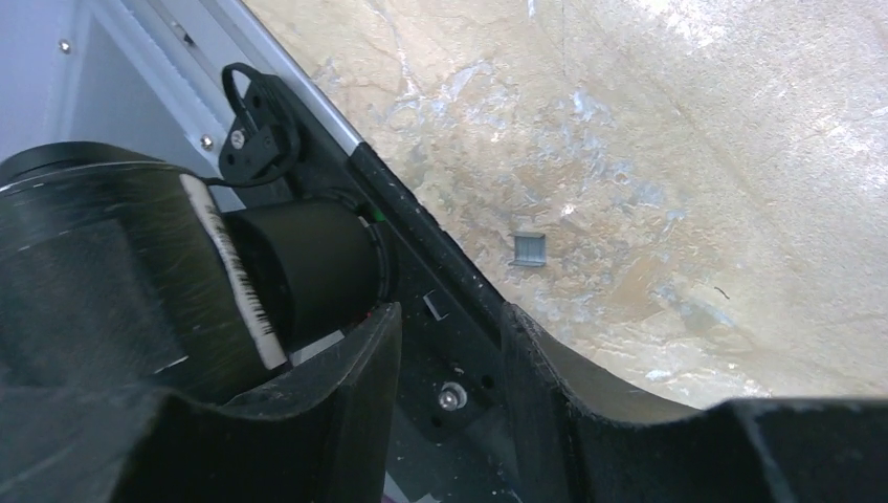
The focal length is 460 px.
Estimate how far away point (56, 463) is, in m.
0.033
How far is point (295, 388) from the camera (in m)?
0.082
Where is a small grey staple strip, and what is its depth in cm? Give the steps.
Pixel: (528, 249)
Endpoints: (528, 266), (530, 233)
Apparent span = sqrt((530 - 528)^2 + (266 - 233)^2) = 33 px
True span: about 1.4 cm
Distance = focal length * true span / apparent span = 460 * 1.4 / 33 = 19.5 cm
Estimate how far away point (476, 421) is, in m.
0.213
